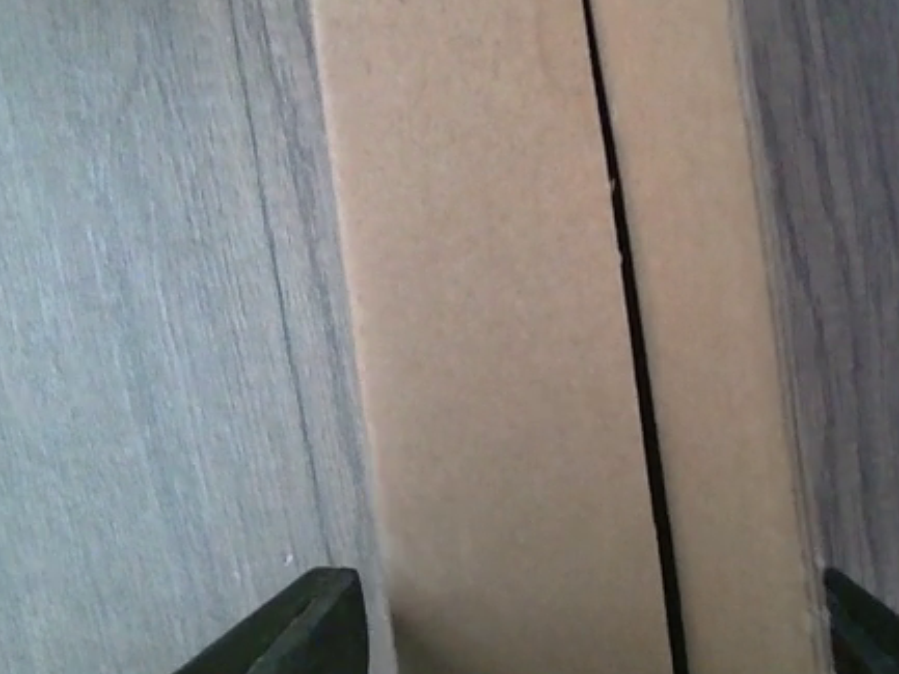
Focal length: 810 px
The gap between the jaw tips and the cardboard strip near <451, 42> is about 6.5 cm.
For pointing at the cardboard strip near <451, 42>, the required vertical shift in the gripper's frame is up.
